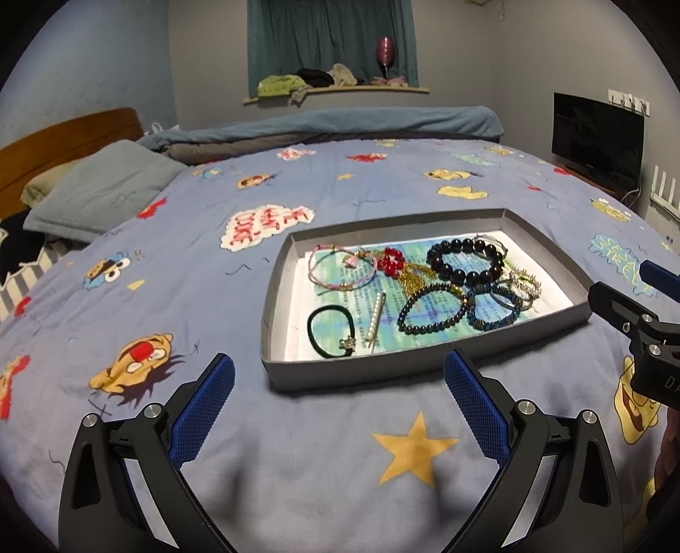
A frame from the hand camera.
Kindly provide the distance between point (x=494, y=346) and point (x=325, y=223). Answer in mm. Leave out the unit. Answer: 292
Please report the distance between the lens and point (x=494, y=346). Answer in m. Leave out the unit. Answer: 0.157
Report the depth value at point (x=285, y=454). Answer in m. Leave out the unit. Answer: 0.133
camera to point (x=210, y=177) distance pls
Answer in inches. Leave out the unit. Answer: 28.7
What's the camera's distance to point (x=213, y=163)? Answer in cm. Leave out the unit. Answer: 92.8
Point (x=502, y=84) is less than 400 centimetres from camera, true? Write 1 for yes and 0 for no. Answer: 1
